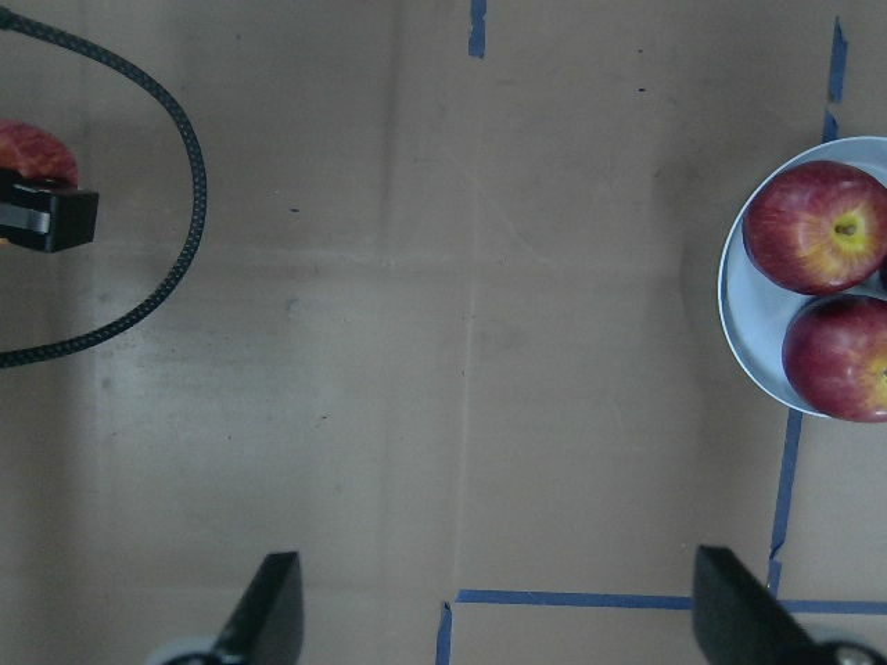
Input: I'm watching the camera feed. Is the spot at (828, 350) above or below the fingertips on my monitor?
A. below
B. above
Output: B. above
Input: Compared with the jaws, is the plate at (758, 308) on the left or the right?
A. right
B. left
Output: A. right
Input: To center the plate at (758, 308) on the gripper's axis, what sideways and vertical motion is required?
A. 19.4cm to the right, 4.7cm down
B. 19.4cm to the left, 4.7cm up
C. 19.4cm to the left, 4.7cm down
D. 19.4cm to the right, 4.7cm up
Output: D. 19.4cm to the right, 4.7cm up
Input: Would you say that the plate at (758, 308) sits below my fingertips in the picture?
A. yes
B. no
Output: B. no
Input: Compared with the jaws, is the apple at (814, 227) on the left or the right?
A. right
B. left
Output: A. right
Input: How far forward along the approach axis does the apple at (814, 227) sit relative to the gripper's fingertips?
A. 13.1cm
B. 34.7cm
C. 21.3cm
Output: C. 21.3cm
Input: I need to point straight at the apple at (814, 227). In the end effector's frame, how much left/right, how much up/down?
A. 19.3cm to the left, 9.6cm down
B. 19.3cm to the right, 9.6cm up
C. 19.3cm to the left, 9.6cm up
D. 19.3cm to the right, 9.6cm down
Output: B. 19.3cm to the right, 9.6cm up
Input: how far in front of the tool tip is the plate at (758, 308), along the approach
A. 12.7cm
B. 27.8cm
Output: B. 27.8cm
